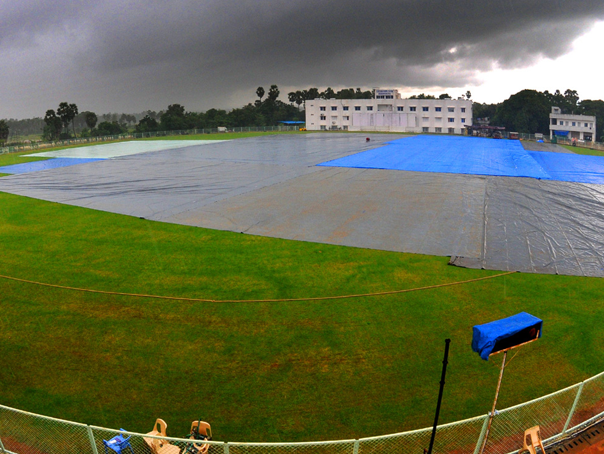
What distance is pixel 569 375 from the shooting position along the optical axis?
9.49m

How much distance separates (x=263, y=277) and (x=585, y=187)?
24332mm

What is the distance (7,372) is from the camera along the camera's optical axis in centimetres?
985

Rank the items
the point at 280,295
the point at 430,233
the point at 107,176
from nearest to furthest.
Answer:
the point at 280,295
the point at 430,233
the point at 107,176

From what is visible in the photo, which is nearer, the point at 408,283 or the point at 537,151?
the point at 408,283

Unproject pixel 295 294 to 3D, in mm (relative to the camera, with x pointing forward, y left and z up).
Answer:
(13552, 195, -2156)

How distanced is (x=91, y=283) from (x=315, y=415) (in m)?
9.81

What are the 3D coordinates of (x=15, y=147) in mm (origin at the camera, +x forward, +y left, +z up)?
(65350, 43449, 11911)

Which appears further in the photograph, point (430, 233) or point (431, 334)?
point (430, 233)

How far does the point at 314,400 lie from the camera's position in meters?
8.76

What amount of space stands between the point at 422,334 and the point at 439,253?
6.23m

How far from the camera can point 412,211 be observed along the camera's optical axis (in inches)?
883

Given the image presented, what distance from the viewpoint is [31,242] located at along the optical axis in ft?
62.6

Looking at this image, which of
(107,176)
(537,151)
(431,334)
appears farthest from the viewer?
(537,151)

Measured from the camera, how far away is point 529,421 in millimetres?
7758

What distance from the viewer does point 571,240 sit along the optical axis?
18.0m

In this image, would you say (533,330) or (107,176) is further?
(107,176)

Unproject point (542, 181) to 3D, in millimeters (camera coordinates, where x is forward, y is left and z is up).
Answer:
(30547, -17040, 3228)

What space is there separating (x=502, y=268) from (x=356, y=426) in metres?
9.75

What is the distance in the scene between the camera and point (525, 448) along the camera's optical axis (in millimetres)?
7373

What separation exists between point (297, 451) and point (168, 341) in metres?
5.07

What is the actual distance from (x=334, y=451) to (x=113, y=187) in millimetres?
27131

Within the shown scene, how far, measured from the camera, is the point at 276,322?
39.0 ft
